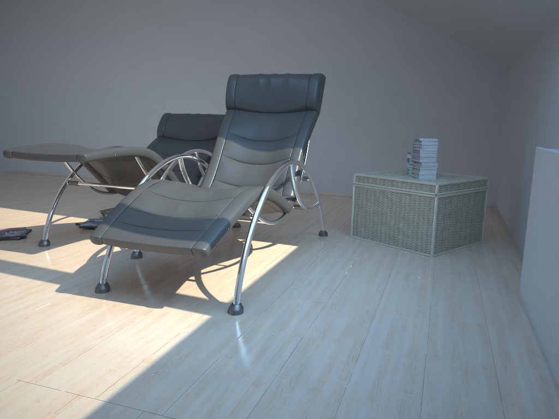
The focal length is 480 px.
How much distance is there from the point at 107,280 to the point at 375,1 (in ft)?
14.5

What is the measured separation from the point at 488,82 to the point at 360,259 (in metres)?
3.15

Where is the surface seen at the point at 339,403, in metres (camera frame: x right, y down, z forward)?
(0.20, 0.63, 1.57)

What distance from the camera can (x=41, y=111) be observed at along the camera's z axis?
7.28m

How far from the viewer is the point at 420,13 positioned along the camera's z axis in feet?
15.8

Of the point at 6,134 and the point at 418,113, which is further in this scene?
the point at 6,134

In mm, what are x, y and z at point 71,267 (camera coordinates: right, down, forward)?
(-1254, 351, 2922)

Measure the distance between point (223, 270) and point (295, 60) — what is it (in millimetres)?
3726

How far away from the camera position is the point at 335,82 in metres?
5.78

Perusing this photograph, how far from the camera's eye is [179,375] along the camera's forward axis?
1721 mm

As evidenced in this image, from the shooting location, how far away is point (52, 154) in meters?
2.82

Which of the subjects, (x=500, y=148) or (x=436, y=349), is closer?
(x=436, y=349)

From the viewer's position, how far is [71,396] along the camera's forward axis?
157cm

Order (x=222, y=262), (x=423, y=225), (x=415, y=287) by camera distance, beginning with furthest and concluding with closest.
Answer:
1. (x=423, y=225)
2. (x=222, y=262)
3. (x=415, y=287)

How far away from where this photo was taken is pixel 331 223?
437 cm

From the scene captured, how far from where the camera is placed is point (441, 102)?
5.43 metres

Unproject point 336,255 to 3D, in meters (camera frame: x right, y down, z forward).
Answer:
(0.39, 0.31, 3.33)

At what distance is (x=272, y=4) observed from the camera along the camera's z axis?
5.87 meters

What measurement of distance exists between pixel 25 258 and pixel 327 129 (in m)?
3.81

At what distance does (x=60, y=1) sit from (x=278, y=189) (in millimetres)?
5537

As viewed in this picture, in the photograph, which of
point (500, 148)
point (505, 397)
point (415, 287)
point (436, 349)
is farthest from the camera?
point (500, 148)

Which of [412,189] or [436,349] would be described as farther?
[412,189]

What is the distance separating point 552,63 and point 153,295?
2.68 metres
